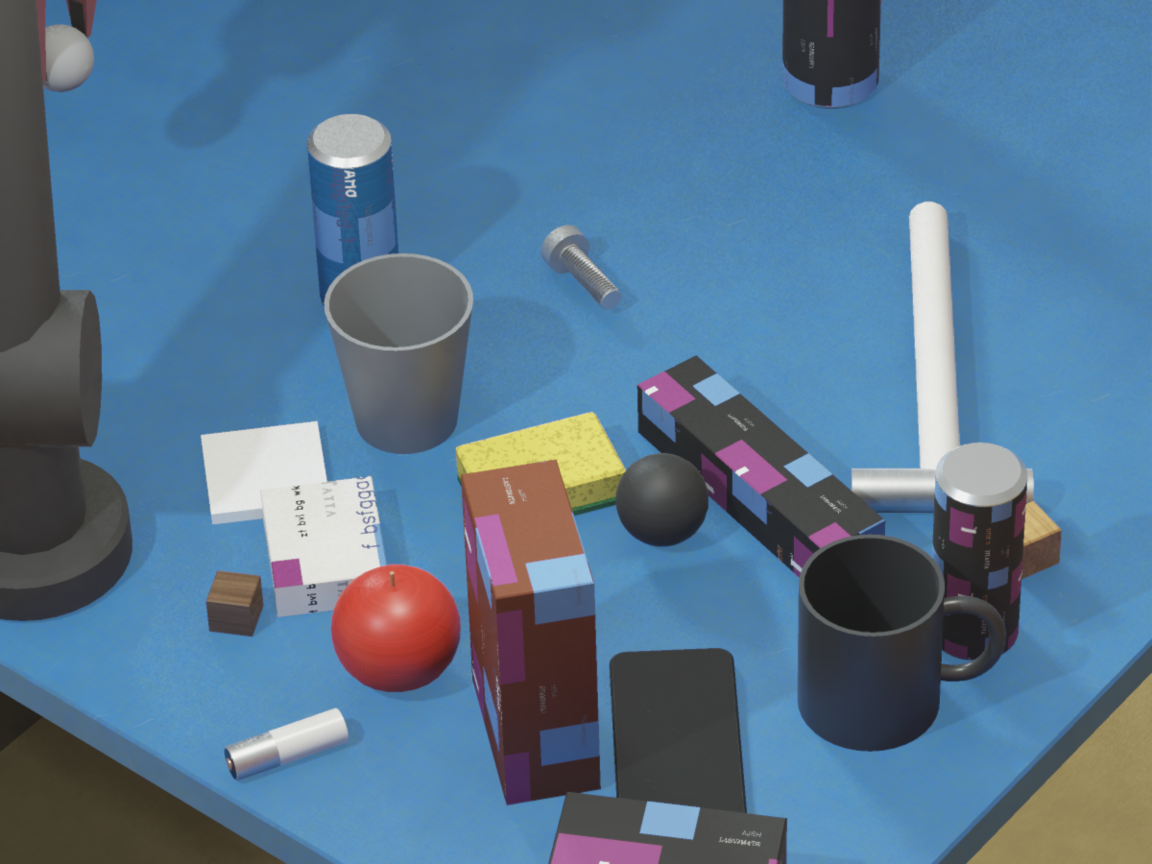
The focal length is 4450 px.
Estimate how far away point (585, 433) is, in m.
2.748
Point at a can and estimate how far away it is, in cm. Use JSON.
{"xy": [350, 194], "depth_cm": 280.0}
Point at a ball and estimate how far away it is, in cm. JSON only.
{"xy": [66, 58], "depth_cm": 280.2}
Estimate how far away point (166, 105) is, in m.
3.047
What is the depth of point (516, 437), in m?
2.747
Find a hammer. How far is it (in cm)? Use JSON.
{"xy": [928, 373], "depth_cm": 278.7}
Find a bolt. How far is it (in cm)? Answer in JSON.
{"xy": [575, 260], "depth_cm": 288.2}
